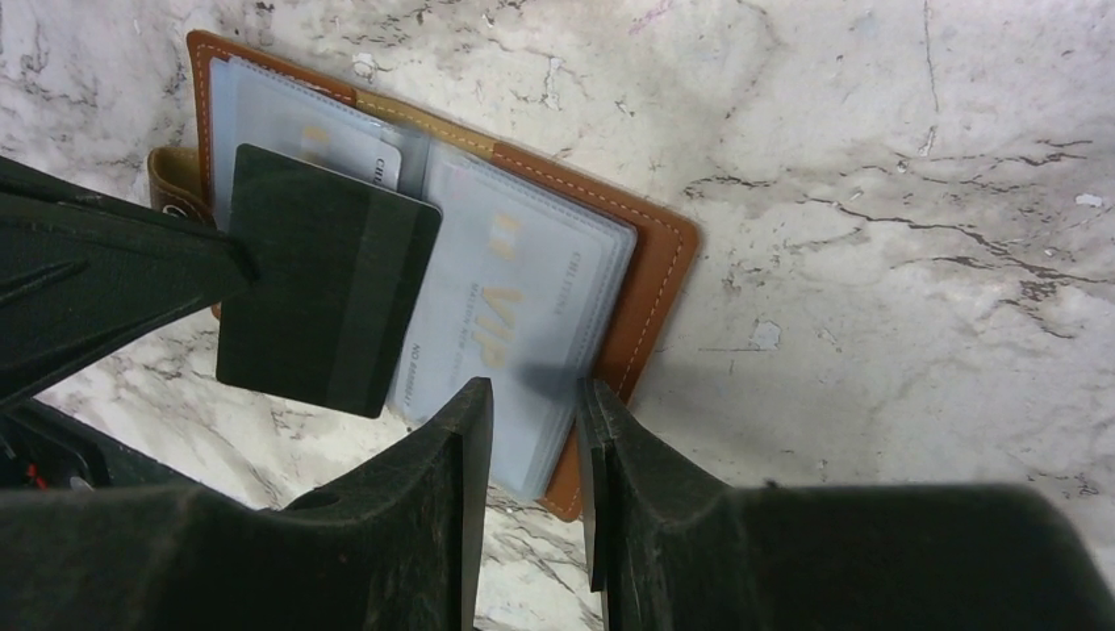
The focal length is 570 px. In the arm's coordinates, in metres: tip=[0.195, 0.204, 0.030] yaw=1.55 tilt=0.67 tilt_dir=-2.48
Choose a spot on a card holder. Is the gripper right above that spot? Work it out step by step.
Card holder: at (667, 243)
Going straight down, the gripper lands at: (555, 371)
Offset right in the picture: about 0.028 m
Offset up in the picture: about 0.038 m
Picture right, in the arm's axes = (cos(yaw), sin(yaw)) = (cos(1.55), sin(1.55)) = (0.021, 1.000)
Picture up, in the arm's axes = (-sin(yaw), cos(yaw)) = (-1.000, 0.021)
Move = offset right * picture right + offset up * picture up = 0.028 * (0.021, 1.000) + 0.038 * (-1.000, 0.021) = (-0.037, 0.029) m
New position = tip + move = (0.195, 0.204) + (-0.037, 0.029) = (0.158, 0.233) m
Distance to move = sqrt((-0.037)^2 + 0.029^2) = 0.047 m
Lined up (within 0.02 m)? 0.047 >= 0.02, so no
